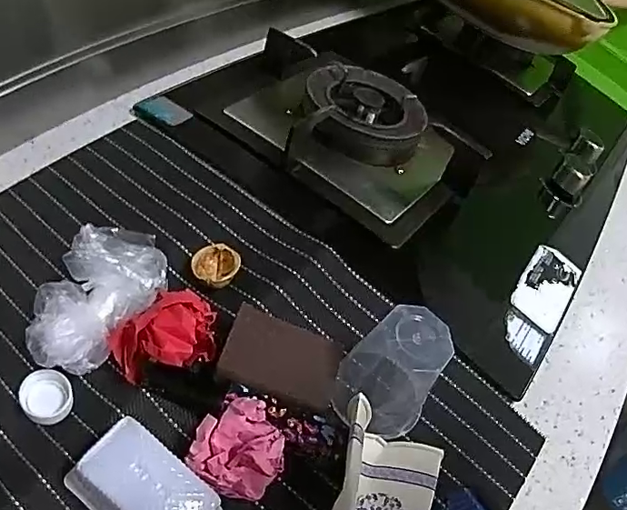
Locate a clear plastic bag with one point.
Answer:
(96, 293)

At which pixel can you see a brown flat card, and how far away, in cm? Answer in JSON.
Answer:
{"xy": [278, 355], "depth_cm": 33.1}

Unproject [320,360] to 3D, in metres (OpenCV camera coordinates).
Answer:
(0.005, 0.064, 0.339)

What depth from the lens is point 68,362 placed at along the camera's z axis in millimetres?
287

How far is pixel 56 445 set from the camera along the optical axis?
0.921 feet

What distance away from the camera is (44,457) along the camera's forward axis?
0.27 meters

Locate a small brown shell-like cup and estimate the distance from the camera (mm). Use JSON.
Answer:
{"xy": [214, 264], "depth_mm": 390}

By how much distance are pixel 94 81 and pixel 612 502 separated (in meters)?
1.33

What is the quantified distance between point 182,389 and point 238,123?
0.28 m

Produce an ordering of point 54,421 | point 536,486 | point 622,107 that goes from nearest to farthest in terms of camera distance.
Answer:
point 54,421 < point 536,486 < point 622,107

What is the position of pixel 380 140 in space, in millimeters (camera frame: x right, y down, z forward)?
(60, -101, 485)

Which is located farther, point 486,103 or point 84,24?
point 486,103

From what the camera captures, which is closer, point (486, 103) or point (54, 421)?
point (54, 421)

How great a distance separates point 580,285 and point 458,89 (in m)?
0.30

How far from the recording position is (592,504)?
115.8cm

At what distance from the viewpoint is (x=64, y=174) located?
42.4cm

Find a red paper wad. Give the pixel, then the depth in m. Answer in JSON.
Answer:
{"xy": [165, 335], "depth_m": 0.298}

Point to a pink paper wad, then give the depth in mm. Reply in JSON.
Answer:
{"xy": [239, 455], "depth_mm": 277}

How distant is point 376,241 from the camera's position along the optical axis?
450 mm

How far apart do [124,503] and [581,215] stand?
1.777 ft

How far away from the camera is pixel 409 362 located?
0.30 m

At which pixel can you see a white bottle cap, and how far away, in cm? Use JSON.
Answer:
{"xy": [44, 396], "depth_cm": 29.3}

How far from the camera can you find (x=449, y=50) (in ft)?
2.49
